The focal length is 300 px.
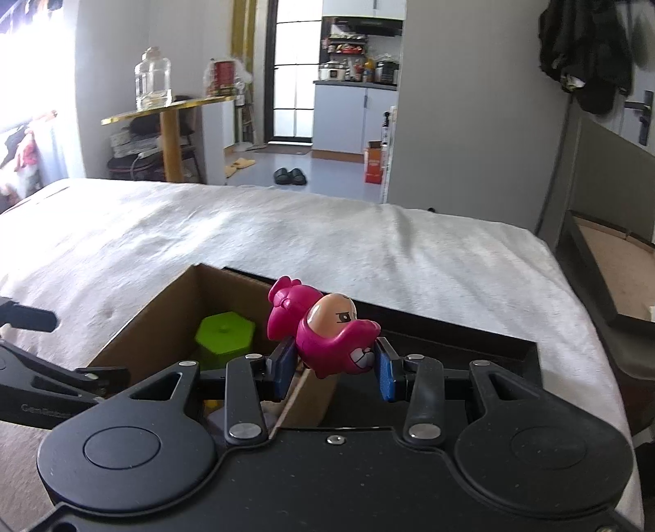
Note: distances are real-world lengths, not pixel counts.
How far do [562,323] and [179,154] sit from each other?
49.84 inches

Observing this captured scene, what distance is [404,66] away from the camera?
1191 millimetres

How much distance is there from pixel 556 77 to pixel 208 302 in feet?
4.841

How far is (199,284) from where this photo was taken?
0.276m

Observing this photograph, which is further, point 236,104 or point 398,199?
point 236,104

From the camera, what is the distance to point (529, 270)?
0.467 m

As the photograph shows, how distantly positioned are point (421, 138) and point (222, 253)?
1237 mm

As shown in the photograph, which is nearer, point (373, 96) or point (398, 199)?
point (398, 199)

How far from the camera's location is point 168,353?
248 millimetres

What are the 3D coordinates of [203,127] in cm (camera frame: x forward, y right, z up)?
(152.5, -77.6, 82.0)

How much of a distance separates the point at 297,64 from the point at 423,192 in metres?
2.224

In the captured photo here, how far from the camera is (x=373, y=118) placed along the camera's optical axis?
239.6 cm

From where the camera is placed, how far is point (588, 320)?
349 millimetres

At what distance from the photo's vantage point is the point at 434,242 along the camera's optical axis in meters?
0.556

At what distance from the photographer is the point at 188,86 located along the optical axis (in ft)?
4.516

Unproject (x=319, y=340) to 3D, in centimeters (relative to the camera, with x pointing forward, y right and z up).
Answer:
(12.0, -0.7, -2.9)

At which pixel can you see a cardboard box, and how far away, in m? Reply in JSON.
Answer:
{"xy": [138, 327], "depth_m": 0.207}

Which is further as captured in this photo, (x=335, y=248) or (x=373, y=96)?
(x=373, y=96)
